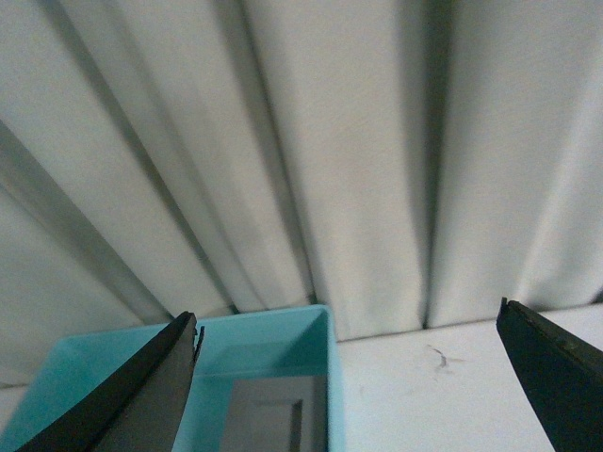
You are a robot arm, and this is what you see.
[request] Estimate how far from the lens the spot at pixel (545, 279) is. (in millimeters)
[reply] 370
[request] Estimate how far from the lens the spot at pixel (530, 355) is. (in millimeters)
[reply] 87
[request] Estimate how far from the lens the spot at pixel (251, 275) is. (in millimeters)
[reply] 337
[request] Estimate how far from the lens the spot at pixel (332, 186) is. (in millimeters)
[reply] 267
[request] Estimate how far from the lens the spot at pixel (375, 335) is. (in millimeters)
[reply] 431
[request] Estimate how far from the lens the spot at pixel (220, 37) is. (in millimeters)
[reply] 197
